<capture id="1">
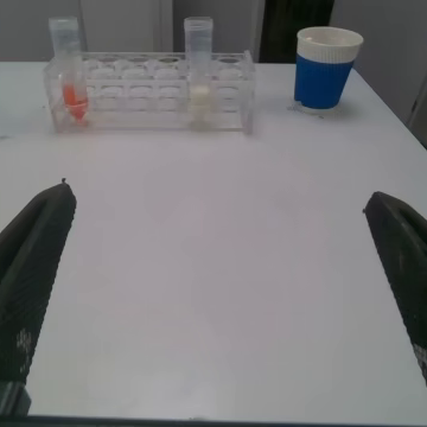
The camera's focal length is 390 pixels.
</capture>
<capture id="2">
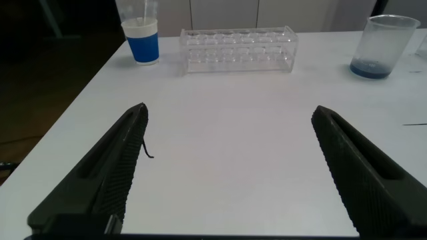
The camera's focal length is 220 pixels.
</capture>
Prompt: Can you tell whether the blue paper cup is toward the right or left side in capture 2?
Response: left

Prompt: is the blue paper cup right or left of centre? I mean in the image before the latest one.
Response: right

